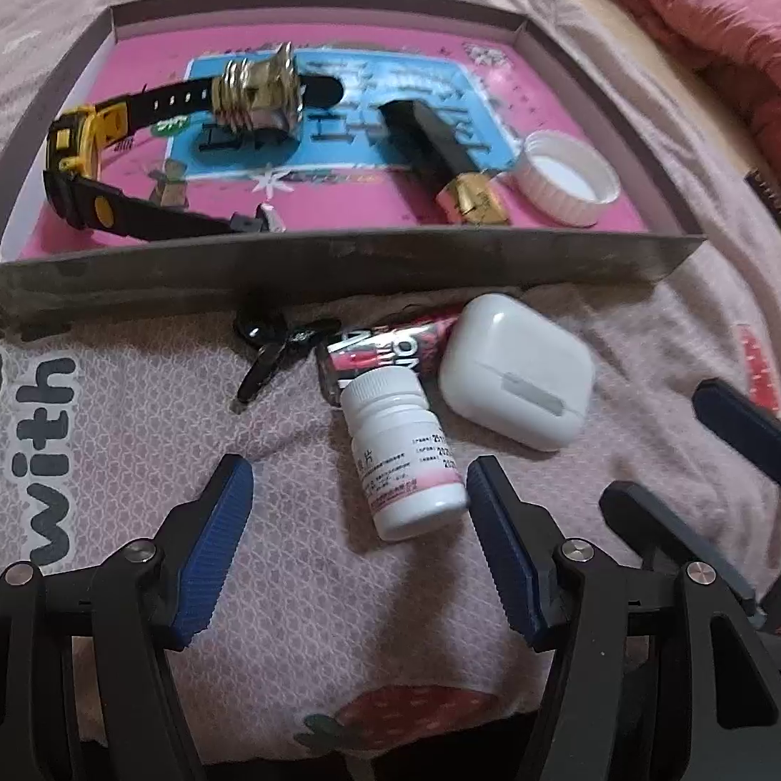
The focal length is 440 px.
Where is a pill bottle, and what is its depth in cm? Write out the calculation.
Position in the image: (403, 459)
Endpoints: (357, 466), (444, 436)
Span in pixels = sqrt((444 - 357)^2 + (466 - 436)^2) = 92 px
True span ≈ 2.5 cm
Depth = focal length * true span / span in pixels = 440 * 2.5 / 92 = 12.0 cm
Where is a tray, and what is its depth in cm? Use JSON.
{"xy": [299, 276], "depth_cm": 13.6}
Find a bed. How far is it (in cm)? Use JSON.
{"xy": [299, 573], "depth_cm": 11.6}
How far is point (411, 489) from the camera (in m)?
0.108
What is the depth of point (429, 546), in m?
0.125
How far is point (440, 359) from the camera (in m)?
0.151
